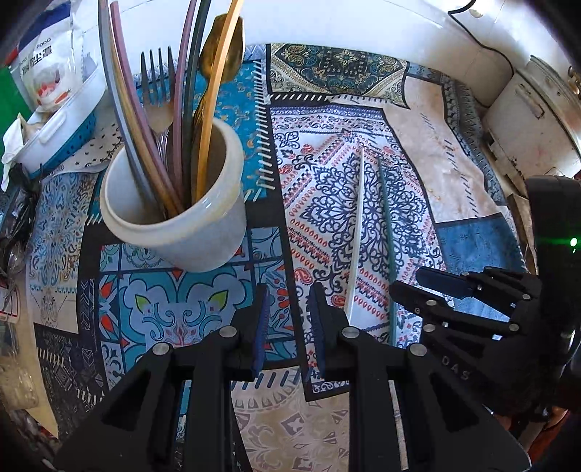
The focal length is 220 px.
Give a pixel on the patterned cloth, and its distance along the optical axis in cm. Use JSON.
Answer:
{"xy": [174, 312], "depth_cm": 15.8}

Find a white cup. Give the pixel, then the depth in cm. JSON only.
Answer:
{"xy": [203, 232], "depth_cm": 10.6}

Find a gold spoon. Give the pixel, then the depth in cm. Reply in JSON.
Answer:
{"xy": [235, 53], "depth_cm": 9.1}

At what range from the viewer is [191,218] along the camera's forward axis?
0.307ft

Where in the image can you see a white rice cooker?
(537, 109)

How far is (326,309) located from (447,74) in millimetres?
488

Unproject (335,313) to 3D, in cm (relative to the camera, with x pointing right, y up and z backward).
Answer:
(1.9, -3.4, -9.1)

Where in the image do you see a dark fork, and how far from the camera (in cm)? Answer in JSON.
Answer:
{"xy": [158, 115], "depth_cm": 11.1}

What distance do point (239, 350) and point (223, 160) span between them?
97mm

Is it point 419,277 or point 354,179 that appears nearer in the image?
point 419,277

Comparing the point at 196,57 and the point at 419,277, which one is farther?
the point at 419,277

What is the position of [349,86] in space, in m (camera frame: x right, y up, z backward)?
(0.097, 0.242, -0.301)

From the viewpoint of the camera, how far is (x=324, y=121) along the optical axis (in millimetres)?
252

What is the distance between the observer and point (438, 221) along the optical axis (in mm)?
218

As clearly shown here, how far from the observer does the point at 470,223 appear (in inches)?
8.84

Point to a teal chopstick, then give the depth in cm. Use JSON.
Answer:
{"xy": [386, 232], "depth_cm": 20.5}

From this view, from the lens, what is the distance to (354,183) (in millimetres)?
223

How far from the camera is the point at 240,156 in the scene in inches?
4.41

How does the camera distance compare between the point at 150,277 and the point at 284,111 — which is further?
the point at 284,111

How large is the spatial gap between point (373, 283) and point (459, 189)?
8.01 inches

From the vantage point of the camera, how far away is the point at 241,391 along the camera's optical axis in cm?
14.0

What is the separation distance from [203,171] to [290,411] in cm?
18.8

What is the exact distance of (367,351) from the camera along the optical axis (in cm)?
6.5
